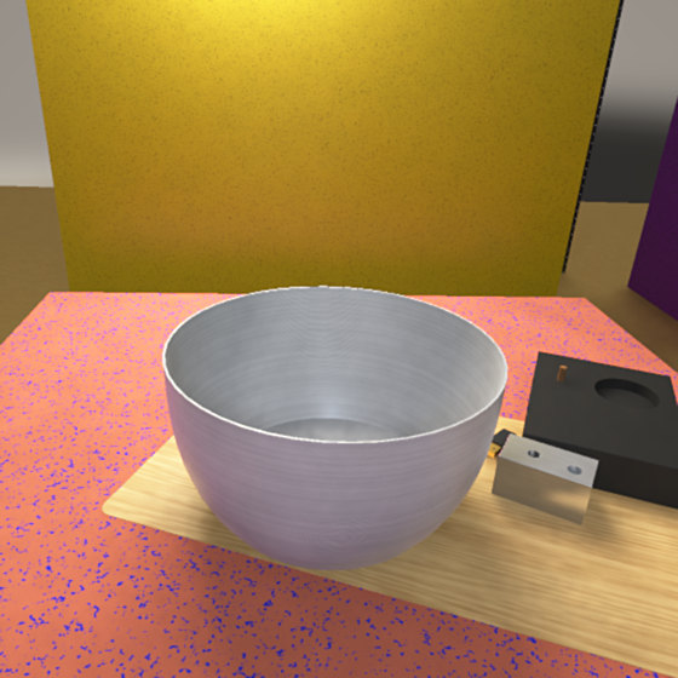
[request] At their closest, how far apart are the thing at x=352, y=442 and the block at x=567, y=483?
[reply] 2.1 centimeters
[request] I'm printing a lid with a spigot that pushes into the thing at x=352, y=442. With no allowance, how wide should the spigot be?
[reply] 21.7 centimeters
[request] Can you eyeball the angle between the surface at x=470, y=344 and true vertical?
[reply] 1°
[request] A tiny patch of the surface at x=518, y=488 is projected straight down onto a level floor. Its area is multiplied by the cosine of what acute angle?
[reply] 90°
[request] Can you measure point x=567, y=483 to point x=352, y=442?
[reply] 19.7 centimeters
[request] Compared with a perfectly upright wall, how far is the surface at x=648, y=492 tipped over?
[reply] 0°
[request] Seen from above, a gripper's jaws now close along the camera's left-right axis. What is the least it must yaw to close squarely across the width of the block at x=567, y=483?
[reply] 63°
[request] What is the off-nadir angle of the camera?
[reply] 65°
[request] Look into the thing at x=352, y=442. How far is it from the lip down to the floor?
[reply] 11.0 centimeters
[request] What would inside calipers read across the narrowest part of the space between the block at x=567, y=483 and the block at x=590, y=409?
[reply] 0.5 centimeters
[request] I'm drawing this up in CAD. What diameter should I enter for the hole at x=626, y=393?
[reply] 5.3 centimeters
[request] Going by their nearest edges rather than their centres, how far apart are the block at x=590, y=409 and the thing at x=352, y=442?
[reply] 4.9 centimeters
